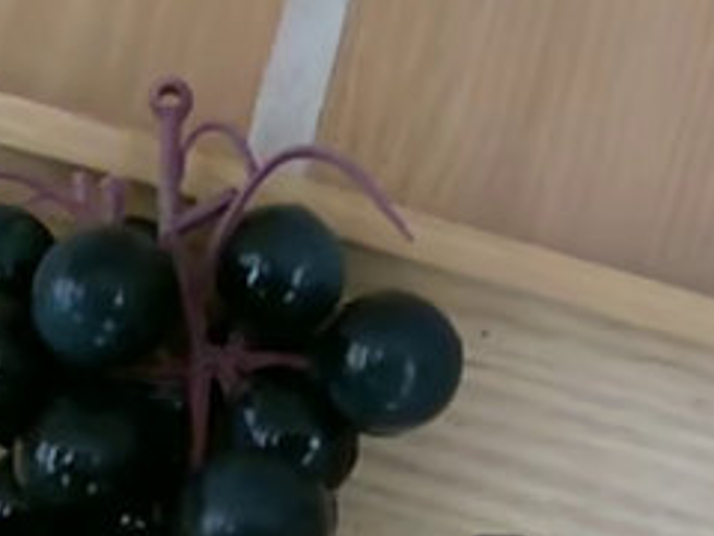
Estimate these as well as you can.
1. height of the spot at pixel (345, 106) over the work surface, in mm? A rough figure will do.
About 0 mm
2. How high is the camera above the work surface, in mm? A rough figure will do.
About 219 mm
